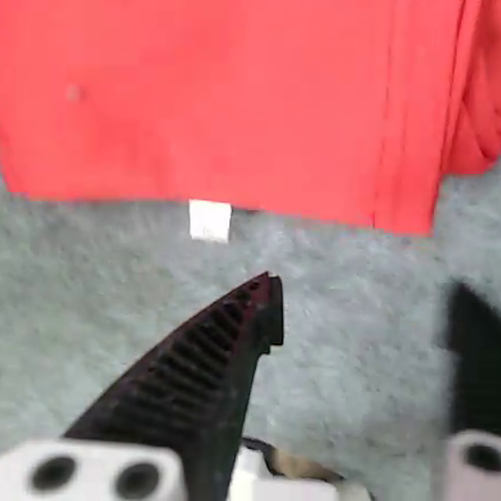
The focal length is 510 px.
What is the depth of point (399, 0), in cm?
16.5
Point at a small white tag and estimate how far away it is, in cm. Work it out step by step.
Position in the image: (210, 217)
Edge pixels: (190, 219), (230, 223)
Apparent span = sqrt((230 - 190)**2 + (223 - 219)**2) = 40 px
True span ~ 1.5 cm
Depth = focal length * true span / apparent span = 510 * 1.5 / 40 = 19.1 cm
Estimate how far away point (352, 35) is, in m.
0.170
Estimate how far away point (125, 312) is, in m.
0.224
